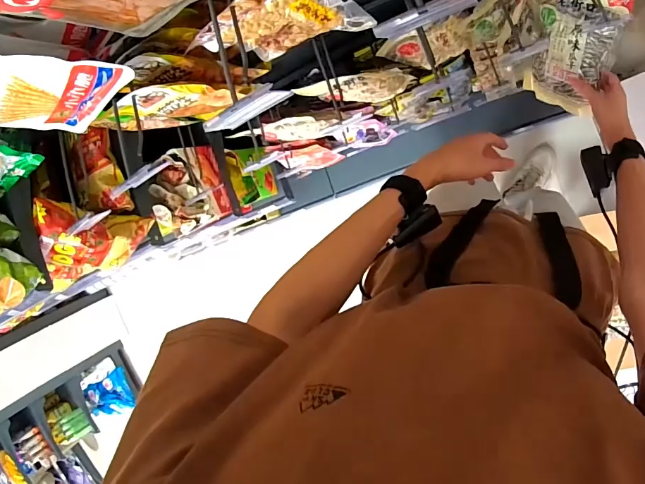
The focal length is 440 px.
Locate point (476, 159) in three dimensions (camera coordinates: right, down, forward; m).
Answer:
(0.196, -0.107, 0.531)

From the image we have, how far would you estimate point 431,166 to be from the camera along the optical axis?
0.513m

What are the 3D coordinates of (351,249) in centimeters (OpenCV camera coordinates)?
(3.1, 0.8, 46.0)

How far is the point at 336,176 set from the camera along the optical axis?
1.423m

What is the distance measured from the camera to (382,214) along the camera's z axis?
18.76 inches

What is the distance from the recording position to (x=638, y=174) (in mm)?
423

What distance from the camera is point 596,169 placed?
49.6cm

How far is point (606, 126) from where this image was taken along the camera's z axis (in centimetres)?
49.9

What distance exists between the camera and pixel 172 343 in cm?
37.3

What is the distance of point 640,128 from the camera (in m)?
0.613

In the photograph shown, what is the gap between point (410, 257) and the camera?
54.1 centimetres

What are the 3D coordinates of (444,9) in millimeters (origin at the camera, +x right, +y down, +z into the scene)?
(82, -171, 278)
